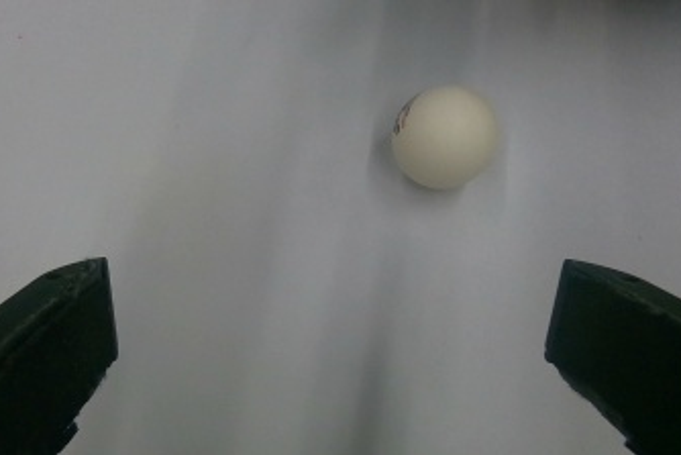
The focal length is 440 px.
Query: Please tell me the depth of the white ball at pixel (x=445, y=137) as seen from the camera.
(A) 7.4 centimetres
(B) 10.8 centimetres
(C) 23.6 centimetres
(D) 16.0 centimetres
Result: (D) 16.0 centimetres
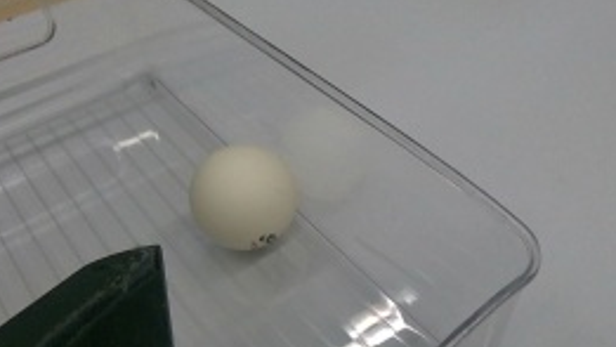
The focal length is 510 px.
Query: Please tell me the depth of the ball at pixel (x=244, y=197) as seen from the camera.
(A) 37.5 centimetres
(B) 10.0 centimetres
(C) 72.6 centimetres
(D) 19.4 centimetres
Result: (D) 19.4 centimetres
